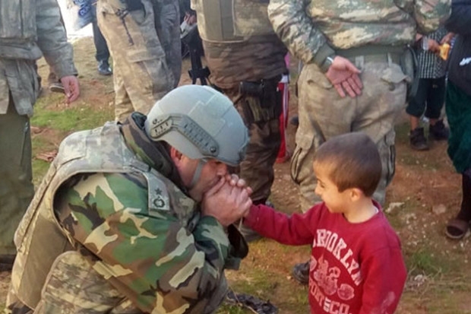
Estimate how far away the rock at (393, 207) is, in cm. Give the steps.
Edges: (386, 212), (403, 202)
Real size ≈ 15.0 cm
Size in pixels = √((403 - 386)² + (212 - 202)²) = 20 px
Focal length ≈ 700 px
Depth = focal length · real size / size in pixels = 700 · 15.0 / 20 = 525.0 cm
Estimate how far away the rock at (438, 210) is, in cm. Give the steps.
Edges: (432, 209), (446, 209)
Real size ≈ 10.8 cm
Size in pixels = 446 - 432 = 14 px
Depth = focal length · real size / size in pixels = 700 · 10.8 / 14 = 540.0 cm
